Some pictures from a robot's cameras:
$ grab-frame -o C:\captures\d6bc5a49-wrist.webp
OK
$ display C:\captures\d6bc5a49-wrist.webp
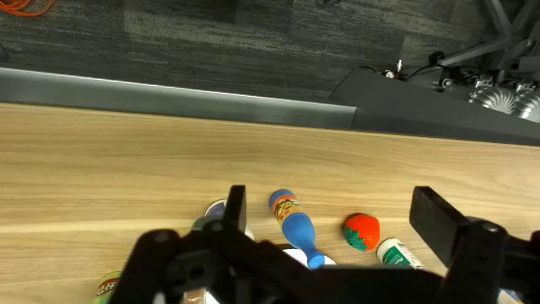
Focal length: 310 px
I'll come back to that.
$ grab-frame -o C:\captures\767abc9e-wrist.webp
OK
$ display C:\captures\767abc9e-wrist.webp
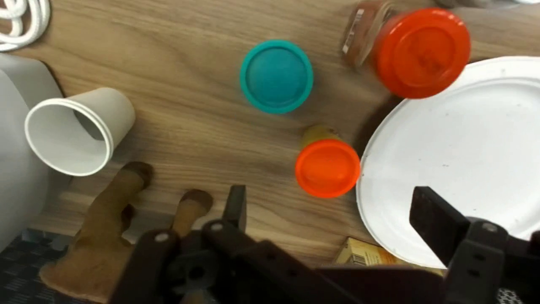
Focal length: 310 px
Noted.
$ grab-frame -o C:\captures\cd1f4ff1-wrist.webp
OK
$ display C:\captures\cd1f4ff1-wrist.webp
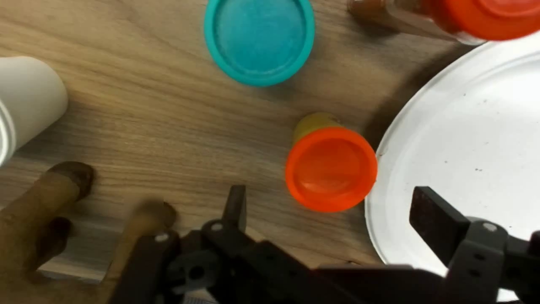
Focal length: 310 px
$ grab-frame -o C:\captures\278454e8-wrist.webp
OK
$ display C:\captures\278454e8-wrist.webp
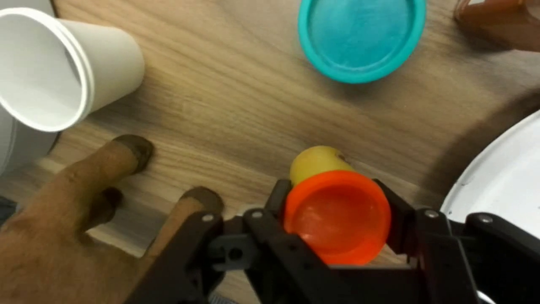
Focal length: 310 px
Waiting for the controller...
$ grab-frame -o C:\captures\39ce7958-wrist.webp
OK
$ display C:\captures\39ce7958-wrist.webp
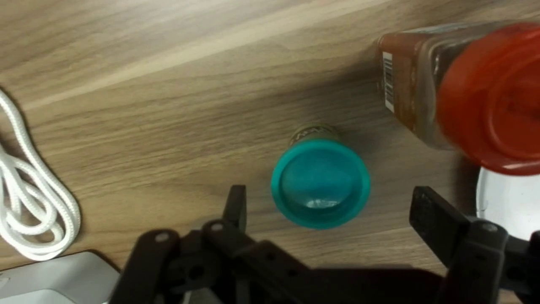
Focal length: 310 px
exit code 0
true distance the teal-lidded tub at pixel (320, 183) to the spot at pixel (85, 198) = 7 inches
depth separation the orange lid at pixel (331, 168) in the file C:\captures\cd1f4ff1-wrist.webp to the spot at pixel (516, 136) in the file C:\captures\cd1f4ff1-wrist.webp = 2 inches
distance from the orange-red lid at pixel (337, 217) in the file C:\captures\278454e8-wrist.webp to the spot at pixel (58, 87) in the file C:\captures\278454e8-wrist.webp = 7 inches
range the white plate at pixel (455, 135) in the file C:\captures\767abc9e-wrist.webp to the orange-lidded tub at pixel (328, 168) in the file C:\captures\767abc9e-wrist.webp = 5 inches
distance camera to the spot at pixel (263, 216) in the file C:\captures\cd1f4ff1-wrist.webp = 10 inches
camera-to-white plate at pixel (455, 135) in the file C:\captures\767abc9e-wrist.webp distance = 11 inches
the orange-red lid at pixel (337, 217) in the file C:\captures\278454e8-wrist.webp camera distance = 6 inches
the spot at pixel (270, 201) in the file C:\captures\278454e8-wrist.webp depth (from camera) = 5 inches
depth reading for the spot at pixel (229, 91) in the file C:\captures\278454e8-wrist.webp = 8 inches
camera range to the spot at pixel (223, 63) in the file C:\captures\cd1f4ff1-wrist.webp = 6 inches
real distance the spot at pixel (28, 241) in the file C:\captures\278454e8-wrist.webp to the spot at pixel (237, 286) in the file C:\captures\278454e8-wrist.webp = 7 inches
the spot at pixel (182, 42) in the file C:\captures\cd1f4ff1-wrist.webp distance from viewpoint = 8 inches
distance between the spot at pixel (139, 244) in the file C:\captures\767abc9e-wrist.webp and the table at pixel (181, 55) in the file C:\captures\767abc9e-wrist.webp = 8 inches
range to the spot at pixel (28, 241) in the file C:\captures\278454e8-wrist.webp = 6 inches
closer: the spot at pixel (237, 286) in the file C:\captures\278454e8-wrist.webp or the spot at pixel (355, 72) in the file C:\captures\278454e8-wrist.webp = The spot at pixel (355, 72) in the file C:\captures\278454e8-wrist.webp
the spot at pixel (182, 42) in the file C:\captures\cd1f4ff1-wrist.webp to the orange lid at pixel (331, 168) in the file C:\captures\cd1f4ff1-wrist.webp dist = 5 inches
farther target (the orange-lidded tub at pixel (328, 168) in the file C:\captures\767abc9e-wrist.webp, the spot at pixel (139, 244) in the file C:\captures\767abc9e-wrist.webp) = The orange-lidded tub at pixel (328, 168) in the file C:\captures\767abc9e-wrist.webp
